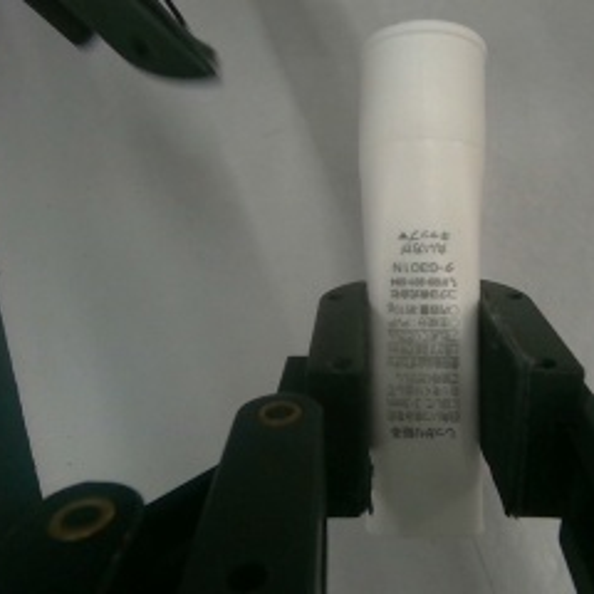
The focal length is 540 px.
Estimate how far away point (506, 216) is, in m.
0.146
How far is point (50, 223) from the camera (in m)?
0.165
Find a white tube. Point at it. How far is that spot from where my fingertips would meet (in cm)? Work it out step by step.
Where the fingertips would meet: at (415, 327), depth ≈ 11.2 cm
White tube: at (424, 248), depth ≈ 7.8 cm
Ahead = object depth − fingertip depth = 7.8 − 11.2 = -3.4 cm
Right of the fingertips ≈ -0.1 cm
Down from the fingertips ≈ -1.3 cm
Straight-line distance = √(ahead² + right² + down²) = √((-3.4)² + (-0.1)² + (-1.3)²) = 3.6 cm
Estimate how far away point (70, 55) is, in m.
0.174
